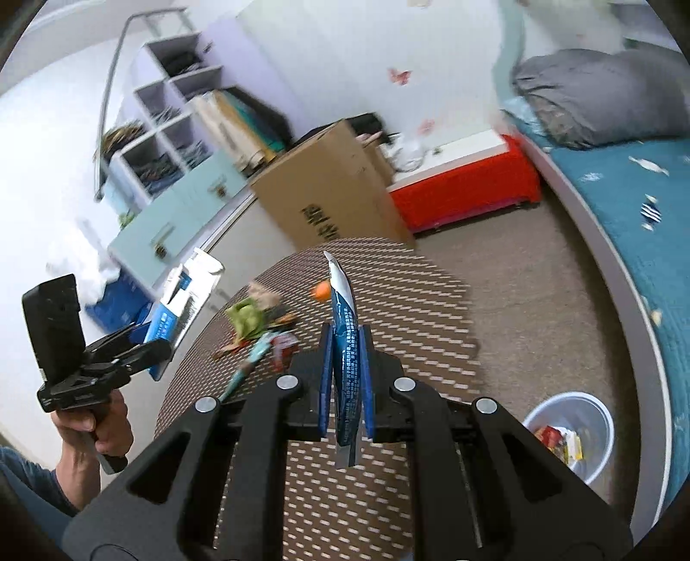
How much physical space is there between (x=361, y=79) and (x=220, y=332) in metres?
1.495

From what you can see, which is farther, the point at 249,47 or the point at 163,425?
the point at 249,47

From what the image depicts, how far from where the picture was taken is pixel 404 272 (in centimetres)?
31.5

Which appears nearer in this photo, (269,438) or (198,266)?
(269,438)

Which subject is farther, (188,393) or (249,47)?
(249,47)

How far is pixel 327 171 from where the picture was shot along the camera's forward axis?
1.001 m

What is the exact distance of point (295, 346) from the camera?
12.55 inches

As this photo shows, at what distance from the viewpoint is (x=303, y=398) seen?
0.072 m

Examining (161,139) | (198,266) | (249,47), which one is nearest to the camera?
(198,266)

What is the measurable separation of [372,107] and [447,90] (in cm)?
46.4

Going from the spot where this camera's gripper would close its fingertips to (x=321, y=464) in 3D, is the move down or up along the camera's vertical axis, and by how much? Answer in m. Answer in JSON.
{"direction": "down", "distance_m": 0.135}

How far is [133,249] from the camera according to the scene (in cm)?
75.6

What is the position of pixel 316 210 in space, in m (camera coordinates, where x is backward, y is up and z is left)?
(-1.145, 0.242, 0.130)

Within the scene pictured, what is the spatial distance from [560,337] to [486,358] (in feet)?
0.979

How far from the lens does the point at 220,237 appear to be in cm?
100.3

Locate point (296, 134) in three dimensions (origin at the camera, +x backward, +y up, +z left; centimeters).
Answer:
(-153.8, 84.3, 31.4)

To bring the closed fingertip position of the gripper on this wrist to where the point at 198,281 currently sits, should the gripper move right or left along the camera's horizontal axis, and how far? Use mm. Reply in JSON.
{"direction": "left", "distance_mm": 119}

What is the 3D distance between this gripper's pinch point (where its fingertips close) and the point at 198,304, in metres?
0.125

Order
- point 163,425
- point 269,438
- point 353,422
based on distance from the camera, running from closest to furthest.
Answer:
point 269,438 → point 353,422 → point 163,425

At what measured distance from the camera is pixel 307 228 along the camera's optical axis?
1.227 metres

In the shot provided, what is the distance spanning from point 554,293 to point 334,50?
1664 millimetres

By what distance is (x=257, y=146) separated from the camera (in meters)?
1.213

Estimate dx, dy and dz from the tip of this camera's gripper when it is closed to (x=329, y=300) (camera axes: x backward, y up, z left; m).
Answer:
(-0.229, -0.010, 0.024)

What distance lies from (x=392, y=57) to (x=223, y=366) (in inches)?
62.85

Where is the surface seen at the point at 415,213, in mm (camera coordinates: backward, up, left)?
(-1405, 289, -380)

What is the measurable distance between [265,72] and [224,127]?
0.540 meters

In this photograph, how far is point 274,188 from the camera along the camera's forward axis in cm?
111.0
